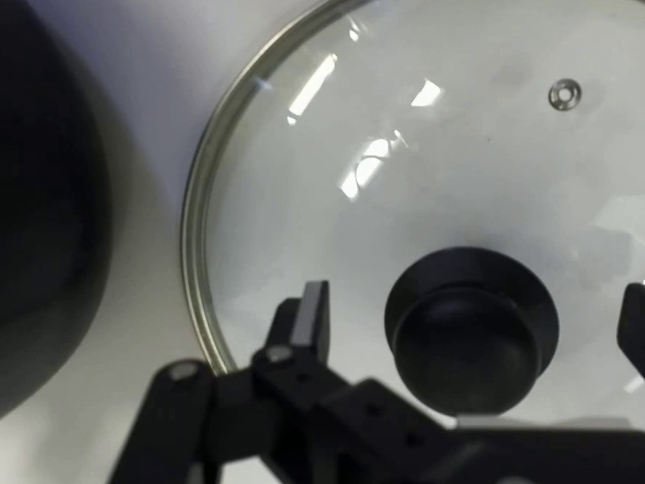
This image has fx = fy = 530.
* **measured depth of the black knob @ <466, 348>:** 0.171 m
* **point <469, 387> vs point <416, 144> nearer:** point <469, 387>
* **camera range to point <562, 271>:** 0.205 m
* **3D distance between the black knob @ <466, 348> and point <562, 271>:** 0.064 m
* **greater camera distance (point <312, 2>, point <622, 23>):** point <312, 2>
